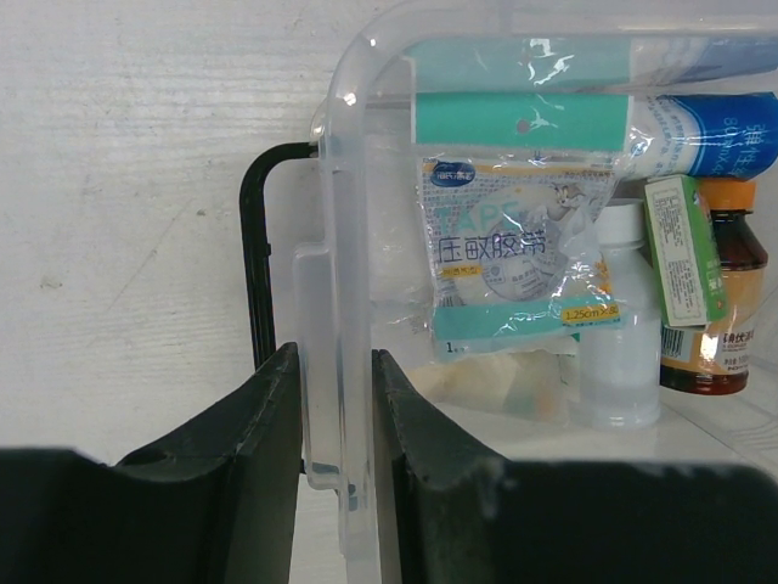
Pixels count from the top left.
the small green box maximum length ... 62 millimeters
depth to the small green box ... 206 millimeters
